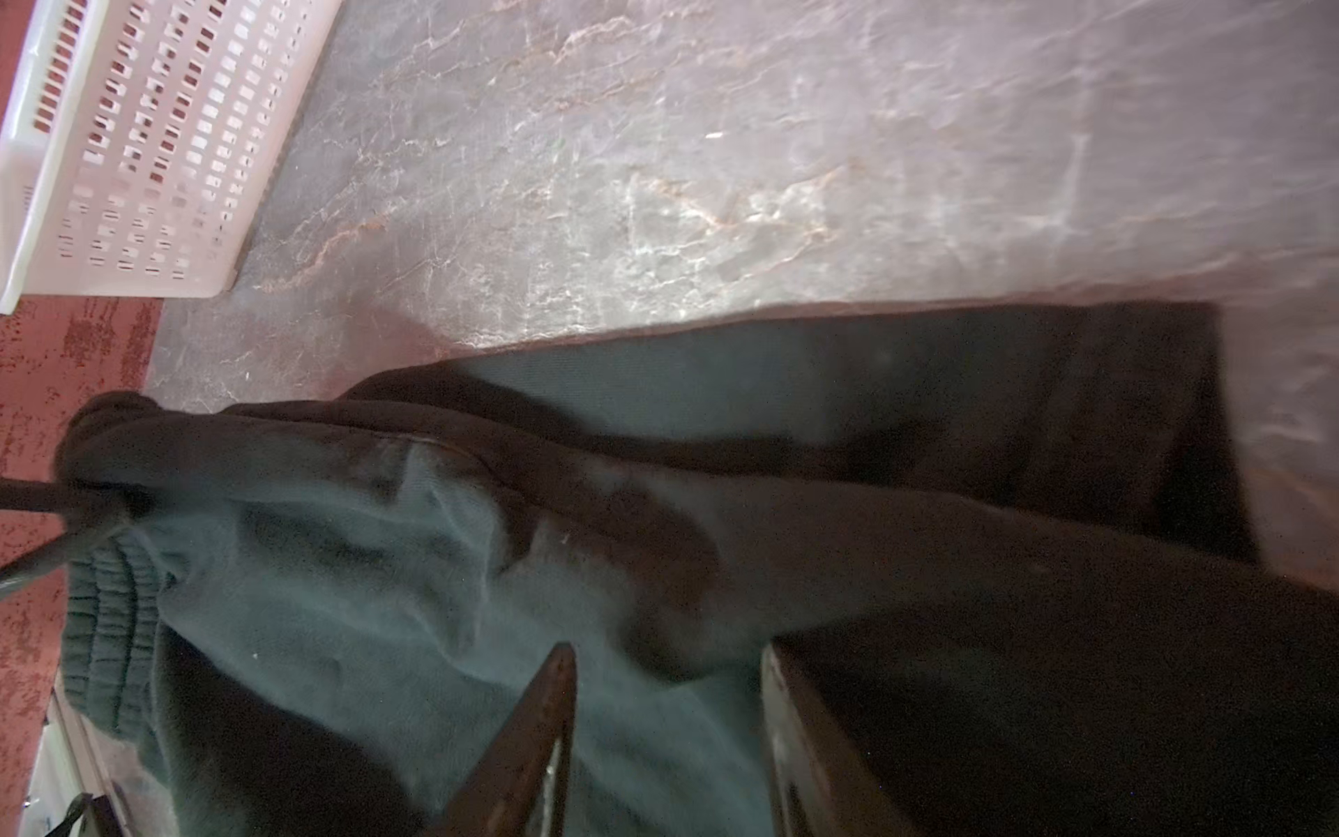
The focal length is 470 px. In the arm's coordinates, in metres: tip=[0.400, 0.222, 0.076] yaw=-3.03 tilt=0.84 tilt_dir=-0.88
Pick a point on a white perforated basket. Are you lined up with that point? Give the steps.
White perforated basket: pixel (155, 97)
Where the gripper would land if lowered straight down: (699, 649)
Error right in the picture ≈ -0.336 m
Error up in the picture ≈ 0.263 m
Picture right, in the arm's axes = (cos(yaw), sin(yaw)) = (cos(-3.03), sin(-3.03)) = (-0.994, -0.111)
Picture up, in the arm's axes = (-sin(yaw), cos(yaw)) = (0.111, -0.994)
Move = error right × picture right + error up × picture up = -0.336 × (-0.994, -0.111) + 0.263 × (0.111, -0.994) = (0.363, -0.224) m
New position = tip + move = (0.400, 0.222) + (0.363, -0.224) = (0.763, -0.002) m
Length of the move = √(0.363² + (-0.224)²) = 0.427 m
Lined up (within 0.02 m)? 0.427 ≥ 0.02, so no
